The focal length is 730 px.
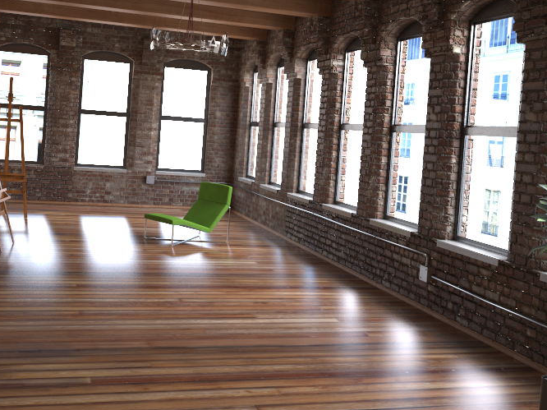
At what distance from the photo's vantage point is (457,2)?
20.9 ft

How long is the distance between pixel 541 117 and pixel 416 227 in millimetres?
2313

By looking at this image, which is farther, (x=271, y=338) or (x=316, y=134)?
(x=316, y=134)

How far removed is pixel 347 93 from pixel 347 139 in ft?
2.01

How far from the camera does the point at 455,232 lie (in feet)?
21.9

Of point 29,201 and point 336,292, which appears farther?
point 29,201

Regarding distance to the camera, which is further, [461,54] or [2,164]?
[2,164]

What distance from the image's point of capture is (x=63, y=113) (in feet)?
43.0

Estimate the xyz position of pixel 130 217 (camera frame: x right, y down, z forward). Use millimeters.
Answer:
(-2366, 197, 12089)

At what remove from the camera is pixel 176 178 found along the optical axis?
1386cm

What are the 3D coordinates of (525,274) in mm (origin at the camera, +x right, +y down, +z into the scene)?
(1880, 512, 5473)

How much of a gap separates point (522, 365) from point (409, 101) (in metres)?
3.26

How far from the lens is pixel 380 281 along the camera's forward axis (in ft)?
25.5

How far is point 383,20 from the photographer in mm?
7806

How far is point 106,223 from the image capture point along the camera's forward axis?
1112 centimetres

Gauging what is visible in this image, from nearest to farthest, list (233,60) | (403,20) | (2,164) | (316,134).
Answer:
(403,20) → (316,134) → (2,164) → (233,60)

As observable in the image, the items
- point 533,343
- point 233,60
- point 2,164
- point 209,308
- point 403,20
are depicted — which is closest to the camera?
point 533,343

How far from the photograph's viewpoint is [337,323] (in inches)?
243

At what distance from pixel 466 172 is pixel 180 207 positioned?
322 inches

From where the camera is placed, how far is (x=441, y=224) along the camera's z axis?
6.72 meters

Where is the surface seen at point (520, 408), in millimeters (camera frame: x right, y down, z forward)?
(1487, 1222, 4479)

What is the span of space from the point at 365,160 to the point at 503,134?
7.87 ft

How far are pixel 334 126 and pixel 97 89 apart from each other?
19.1 feet
